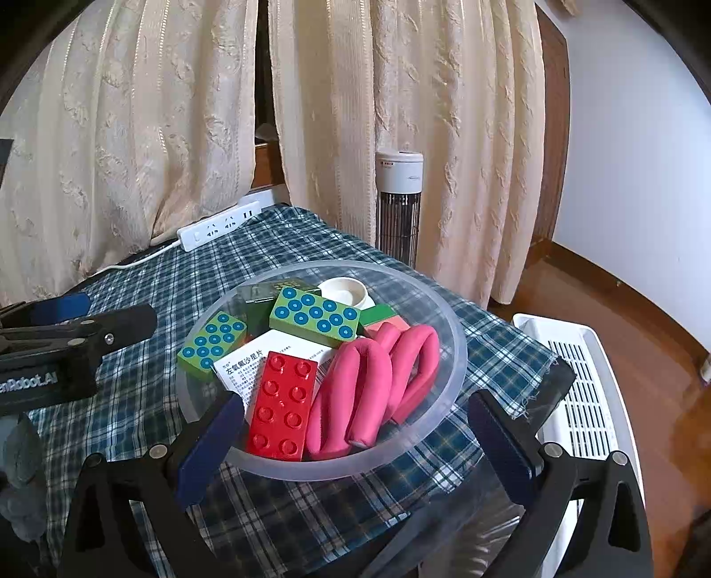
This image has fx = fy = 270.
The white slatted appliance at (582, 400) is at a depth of 11.3 inches.
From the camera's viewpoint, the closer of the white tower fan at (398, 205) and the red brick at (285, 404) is the red brick.
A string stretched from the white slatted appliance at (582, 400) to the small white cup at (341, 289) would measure 15.0 inches.
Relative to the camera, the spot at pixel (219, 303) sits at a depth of 9.3 inches.
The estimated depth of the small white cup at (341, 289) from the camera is 10.5 inches.
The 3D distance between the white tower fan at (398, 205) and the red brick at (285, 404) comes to 23.3 inches.
